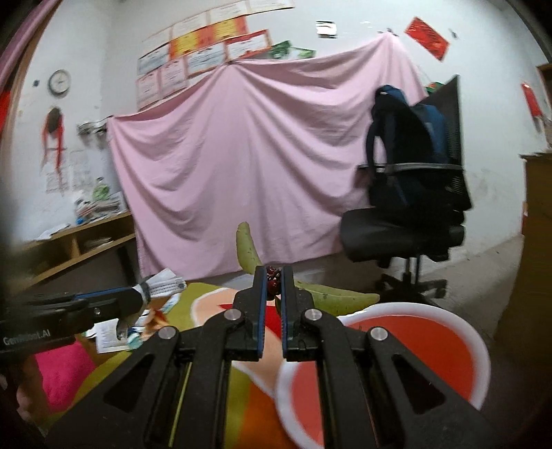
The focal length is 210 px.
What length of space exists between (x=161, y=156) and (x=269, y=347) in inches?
45.37

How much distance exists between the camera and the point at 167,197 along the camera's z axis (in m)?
1.060

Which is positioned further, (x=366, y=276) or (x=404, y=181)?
(x=366, y=276)

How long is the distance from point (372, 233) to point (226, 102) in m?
0.957

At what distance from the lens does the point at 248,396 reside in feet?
0.508

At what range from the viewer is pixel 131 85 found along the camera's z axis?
1027 millimetres

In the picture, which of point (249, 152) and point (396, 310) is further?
point (249, 152)

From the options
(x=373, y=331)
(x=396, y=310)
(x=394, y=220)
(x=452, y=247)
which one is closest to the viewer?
(x=373, y=331)

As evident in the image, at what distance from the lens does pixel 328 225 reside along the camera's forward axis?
1.036 meters

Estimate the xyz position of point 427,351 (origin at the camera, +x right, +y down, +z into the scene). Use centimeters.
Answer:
(24.2, 20.5, 21.4)

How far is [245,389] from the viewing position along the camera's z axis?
0.534 feet

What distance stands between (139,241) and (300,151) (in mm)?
1020

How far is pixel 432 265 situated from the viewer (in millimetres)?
1022

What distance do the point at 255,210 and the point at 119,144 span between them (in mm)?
966

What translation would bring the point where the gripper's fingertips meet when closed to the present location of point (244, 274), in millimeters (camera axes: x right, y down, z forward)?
(-159, 273, 1043)

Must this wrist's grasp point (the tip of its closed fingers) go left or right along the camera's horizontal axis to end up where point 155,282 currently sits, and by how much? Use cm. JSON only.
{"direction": "left", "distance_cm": 9.3}

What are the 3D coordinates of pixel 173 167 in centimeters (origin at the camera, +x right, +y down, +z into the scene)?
(-53.9, -28.7, 104.5)

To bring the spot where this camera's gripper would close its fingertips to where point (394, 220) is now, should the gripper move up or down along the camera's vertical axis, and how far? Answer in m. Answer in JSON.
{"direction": "up", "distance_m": 0.036}

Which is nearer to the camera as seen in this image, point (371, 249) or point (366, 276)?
point (371, 249)

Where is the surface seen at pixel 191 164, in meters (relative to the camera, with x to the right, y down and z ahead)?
(-0.426, -0.292, 1.044)

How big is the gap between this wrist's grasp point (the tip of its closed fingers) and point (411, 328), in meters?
0.289

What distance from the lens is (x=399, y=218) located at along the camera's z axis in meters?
0.553

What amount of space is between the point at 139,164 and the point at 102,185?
29.1 cm

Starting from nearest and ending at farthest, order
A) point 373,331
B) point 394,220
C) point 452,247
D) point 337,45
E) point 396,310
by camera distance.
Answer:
point 373,331 → point 396,310 → point 452,247 → point 394,220 → point 337,45

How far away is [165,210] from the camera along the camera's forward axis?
42.22 inches

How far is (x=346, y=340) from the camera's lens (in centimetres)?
6.0

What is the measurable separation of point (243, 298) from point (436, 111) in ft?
2.506
